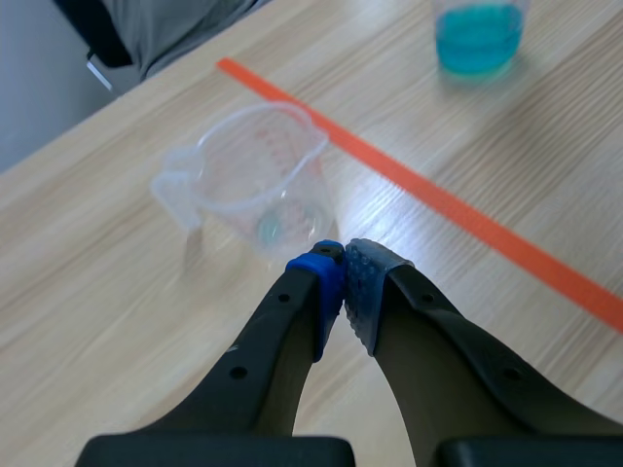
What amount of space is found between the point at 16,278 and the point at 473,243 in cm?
40.5

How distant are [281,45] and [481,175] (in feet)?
1.031

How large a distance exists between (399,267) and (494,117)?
0.294 m

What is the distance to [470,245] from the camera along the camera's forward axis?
10.63 inches

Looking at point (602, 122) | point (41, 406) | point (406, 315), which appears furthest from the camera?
point (602, 122)

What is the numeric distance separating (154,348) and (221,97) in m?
0.296

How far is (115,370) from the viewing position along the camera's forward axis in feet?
0.918

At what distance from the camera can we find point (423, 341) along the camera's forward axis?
0.079 m

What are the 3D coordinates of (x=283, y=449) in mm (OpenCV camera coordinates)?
(-3, 23, 42)

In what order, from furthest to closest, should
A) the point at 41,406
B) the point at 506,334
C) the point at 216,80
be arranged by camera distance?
the point at 216,80 → the point at 41,406 → the point at 506,334

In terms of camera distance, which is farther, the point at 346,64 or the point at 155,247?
the point at 346,64

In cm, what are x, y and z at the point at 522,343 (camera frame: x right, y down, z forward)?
(12.5, 6.2, 22.8)

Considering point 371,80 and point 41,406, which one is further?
point 371,80

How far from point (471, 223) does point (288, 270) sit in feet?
0.719

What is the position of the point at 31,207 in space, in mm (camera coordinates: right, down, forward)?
(-308, -36, 412)

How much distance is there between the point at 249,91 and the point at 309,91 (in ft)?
0.244

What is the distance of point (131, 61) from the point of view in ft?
2.794

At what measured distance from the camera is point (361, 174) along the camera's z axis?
1.083 feet

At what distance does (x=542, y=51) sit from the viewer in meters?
0.364

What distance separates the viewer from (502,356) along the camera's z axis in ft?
0.216

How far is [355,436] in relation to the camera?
221mm

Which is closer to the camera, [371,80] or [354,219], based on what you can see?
[354,219]

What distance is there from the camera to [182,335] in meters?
0.284
